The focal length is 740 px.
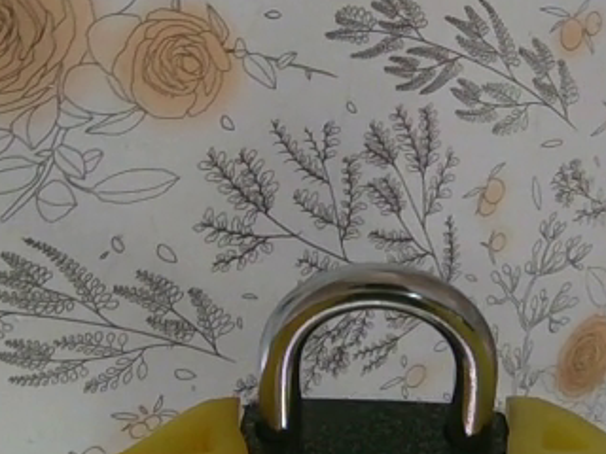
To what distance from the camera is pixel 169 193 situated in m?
0.189

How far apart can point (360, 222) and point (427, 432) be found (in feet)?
0.448

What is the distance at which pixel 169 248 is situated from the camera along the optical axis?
195 mm

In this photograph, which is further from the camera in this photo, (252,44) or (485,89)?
(485,89)

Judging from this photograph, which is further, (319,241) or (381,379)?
(381,379)

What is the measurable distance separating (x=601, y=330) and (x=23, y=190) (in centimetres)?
24.0

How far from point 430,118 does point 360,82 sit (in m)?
0.030

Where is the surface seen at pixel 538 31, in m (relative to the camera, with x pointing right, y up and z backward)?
(0.078, 0.065, -0.234)

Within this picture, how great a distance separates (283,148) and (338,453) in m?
0.124

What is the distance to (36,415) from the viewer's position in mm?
192

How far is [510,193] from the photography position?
0.252 metres

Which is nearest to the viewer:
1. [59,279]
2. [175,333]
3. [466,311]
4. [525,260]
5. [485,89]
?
[466,311]

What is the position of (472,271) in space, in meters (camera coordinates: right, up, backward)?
(0.059, -0.015, -0.255)

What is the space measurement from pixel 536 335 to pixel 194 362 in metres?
0.144

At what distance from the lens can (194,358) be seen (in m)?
0.210

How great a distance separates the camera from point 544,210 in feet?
0.867

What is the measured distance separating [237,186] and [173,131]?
0.024m

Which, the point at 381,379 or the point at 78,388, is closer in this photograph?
the point at 78,388

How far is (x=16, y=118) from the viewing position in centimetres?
16.6

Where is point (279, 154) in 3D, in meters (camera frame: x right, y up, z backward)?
(-0.006, 0.020, -0.201)

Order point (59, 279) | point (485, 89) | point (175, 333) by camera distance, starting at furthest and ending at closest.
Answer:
point (485, 89) > point (175, 333) > point (59, 279)

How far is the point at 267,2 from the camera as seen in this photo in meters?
0.185

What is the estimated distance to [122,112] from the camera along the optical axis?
176mm
